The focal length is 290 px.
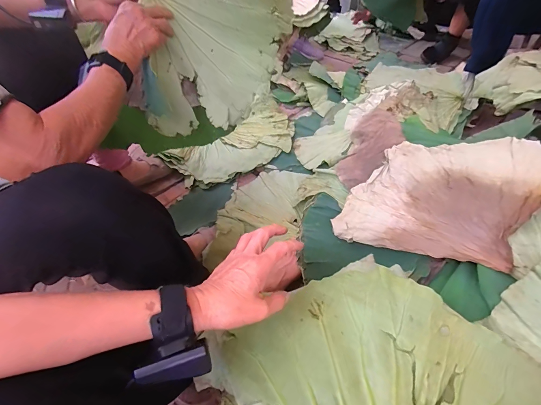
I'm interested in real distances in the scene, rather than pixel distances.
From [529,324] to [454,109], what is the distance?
0.817 m

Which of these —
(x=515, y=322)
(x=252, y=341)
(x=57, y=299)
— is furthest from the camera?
(x=515, y=322)

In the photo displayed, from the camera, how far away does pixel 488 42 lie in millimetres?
937

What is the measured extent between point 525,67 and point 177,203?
100.0cm

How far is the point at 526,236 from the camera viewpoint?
558mm

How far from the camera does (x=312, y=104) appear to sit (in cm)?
116.2

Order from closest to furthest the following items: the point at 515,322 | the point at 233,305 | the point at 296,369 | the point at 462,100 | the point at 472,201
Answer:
the point at 233,305
the point at 296,369
the point at 515,322
the point at 472,201
the point at 462,100

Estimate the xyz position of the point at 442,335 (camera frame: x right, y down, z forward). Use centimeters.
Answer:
(20.5, 15.9, 34.6)

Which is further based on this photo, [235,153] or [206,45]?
[235,153]

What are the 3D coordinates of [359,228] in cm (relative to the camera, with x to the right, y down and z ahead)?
(18.9, 5.6, 61.7)

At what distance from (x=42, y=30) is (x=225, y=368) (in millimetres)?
688

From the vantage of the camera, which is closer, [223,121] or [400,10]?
[223,121]

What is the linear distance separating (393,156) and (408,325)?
0.411 metres

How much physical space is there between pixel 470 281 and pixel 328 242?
27.1cm

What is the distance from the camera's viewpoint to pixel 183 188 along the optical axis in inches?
34.53

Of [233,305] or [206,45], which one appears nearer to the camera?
[233,305]

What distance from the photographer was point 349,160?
0.788 meters

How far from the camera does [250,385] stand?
0.327 m

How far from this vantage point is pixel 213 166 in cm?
91.2

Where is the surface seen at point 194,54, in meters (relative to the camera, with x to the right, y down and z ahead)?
(-0.158, -0.305, 0.600)

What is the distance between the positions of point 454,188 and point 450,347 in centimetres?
37.7

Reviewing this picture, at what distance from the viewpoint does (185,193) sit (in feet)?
2.825

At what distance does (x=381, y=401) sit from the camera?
0.960 feet
